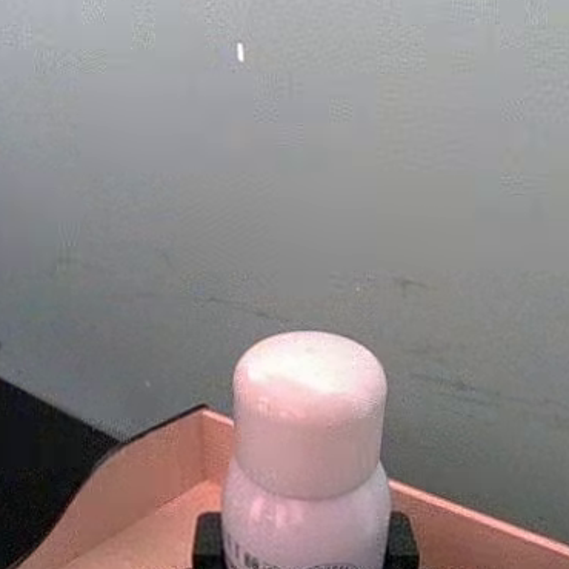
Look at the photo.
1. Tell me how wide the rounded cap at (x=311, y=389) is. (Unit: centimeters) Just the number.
3.1
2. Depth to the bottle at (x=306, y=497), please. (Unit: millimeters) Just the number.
126
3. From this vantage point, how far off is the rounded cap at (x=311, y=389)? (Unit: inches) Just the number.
4.7
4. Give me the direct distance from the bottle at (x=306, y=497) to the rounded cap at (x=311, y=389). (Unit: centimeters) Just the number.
2.4
